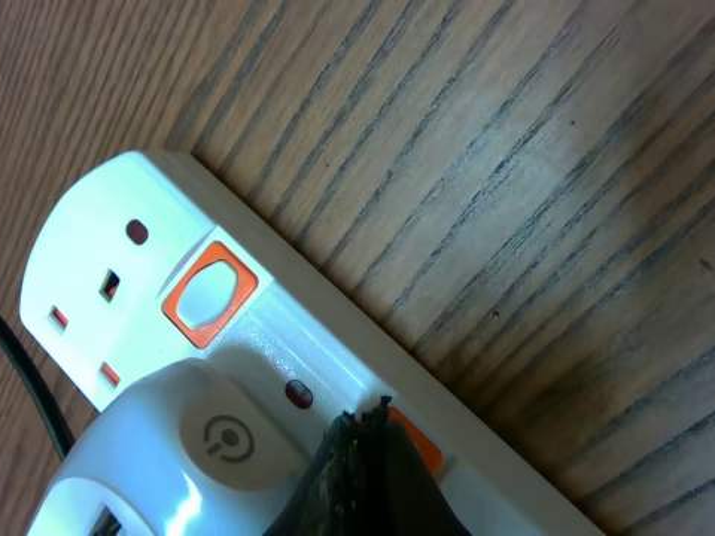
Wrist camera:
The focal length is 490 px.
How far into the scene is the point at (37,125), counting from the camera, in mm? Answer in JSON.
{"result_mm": 161}
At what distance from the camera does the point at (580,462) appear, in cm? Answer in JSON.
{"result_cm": 10.4}
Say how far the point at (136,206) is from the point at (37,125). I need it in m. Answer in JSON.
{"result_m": 0.075}
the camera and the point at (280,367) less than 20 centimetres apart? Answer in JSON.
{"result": true}
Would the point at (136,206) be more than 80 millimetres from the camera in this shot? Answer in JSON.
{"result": true}
